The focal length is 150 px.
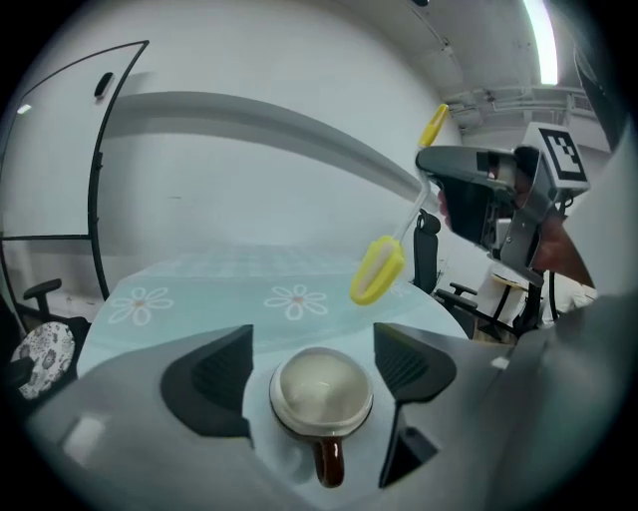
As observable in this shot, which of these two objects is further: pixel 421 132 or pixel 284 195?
pixel 421 132

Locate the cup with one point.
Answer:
[322, 391]

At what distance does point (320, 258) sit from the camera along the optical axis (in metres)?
0.769

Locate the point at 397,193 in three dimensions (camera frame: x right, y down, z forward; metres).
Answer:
(0.795, -0.616, 1.404)

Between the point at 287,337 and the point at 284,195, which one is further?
the point at 284,195

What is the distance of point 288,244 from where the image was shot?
980mm

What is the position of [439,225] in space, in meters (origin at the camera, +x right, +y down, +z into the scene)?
(1.049, -0.243, 1.121)

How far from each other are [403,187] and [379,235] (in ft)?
2.065

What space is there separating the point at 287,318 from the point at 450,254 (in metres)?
3.041

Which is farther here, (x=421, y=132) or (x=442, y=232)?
(x=442, y=232)

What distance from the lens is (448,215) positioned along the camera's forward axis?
0.495ft

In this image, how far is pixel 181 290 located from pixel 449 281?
10.728ft

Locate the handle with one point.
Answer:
(329, 461)

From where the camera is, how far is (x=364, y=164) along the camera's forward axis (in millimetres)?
1125

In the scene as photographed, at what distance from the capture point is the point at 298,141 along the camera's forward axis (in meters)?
0.841

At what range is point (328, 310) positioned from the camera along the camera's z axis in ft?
1.127

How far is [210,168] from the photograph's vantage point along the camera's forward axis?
650 millimetres

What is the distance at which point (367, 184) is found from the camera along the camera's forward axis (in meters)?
1.185

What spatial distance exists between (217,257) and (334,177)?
911 mm
